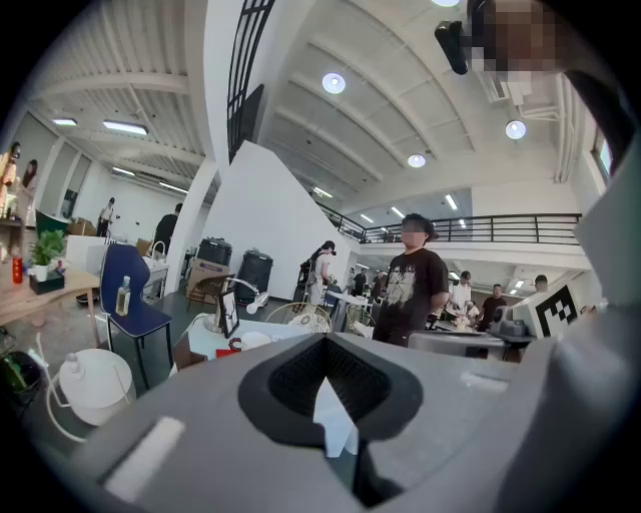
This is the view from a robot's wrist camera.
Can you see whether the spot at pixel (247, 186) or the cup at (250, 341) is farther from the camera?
The spot at pixel (247, 186), by depth.

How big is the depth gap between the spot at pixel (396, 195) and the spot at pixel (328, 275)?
About 9.1ft further away.

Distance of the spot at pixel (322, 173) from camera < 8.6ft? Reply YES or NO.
NO

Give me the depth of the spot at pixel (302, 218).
Approximately 12.3ft.

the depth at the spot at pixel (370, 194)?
I'd estimate 19.5ft.

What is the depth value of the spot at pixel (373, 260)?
Roughly 18.0ft.

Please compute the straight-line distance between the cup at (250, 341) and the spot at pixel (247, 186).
That's roughly 11.6ft.

